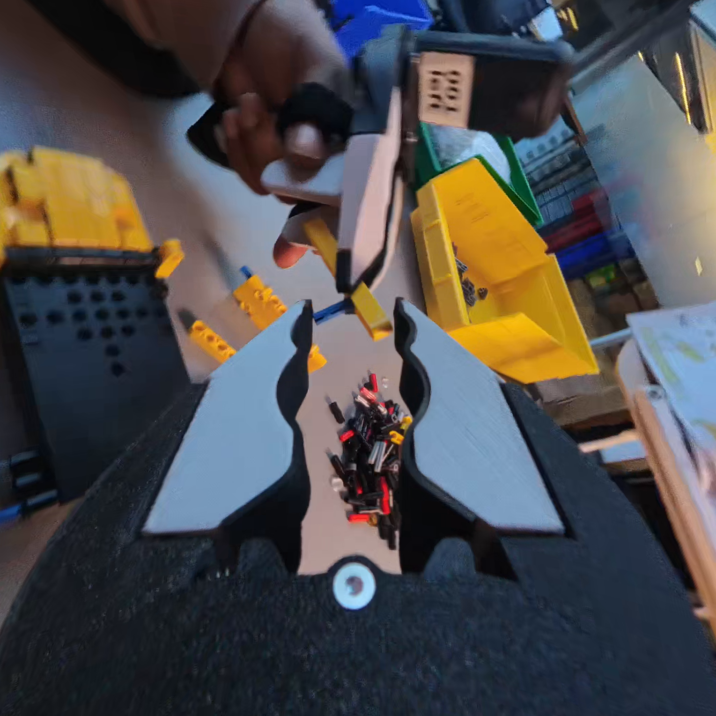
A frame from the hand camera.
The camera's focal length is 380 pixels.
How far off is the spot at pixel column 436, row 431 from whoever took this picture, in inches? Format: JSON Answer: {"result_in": 3.2}
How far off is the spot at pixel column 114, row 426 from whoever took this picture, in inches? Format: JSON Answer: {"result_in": 5.9}
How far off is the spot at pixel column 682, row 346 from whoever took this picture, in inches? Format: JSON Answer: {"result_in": 14.3}
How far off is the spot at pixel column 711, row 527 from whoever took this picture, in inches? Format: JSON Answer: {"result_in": 11.3}
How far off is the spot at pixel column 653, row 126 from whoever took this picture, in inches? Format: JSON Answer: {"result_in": 166.9}
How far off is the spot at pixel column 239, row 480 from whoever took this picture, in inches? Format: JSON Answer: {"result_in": 2.8}
